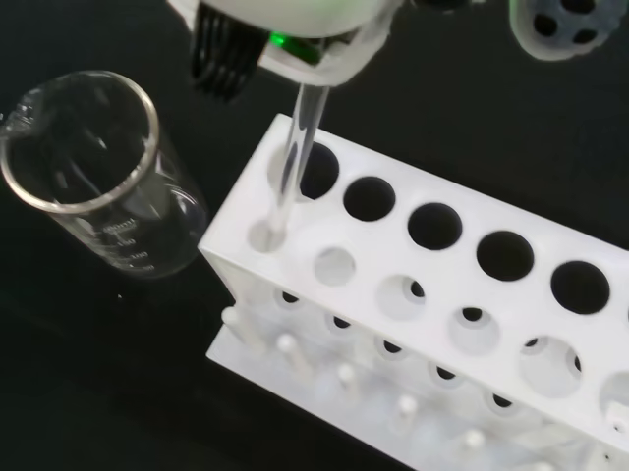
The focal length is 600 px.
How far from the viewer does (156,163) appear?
0.256 metres

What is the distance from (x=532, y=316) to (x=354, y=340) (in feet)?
0.343

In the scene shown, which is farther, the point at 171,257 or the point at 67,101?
the point at 171,257

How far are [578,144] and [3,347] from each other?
0.334 meters

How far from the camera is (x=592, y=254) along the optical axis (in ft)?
0.756

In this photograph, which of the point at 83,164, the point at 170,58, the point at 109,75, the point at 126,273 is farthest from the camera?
the point at 170,58

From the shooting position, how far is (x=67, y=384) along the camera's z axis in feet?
1.026

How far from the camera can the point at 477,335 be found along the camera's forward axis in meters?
0.241

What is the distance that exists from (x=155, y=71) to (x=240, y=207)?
18.2 cm

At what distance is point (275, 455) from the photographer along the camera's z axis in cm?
29.1

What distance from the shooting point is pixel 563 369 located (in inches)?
11.56

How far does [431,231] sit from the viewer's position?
333 mm

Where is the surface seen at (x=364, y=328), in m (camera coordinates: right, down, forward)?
(0.018, 0.036, 0.231)

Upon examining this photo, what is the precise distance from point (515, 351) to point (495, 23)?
0.785ft

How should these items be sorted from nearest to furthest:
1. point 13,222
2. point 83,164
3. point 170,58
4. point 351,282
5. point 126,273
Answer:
1. point 351,282
2. point 83,164
3. point 126,273
4. point 13,222
5. point 170,58

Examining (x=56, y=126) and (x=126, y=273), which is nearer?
(x=56, y=126)

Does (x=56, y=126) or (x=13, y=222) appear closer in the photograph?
(x=56, y=126)

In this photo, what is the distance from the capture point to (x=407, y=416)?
23.7 cm

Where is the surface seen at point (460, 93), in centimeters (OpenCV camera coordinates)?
(8.6, -8.6, 36.1)

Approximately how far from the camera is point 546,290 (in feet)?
0.743

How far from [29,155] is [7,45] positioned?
0.178m

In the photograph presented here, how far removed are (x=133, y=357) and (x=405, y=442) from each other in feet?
0.475

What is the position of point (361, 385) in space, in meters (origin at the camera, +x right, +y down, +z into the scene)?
(0.022, 0.074, 0.297)
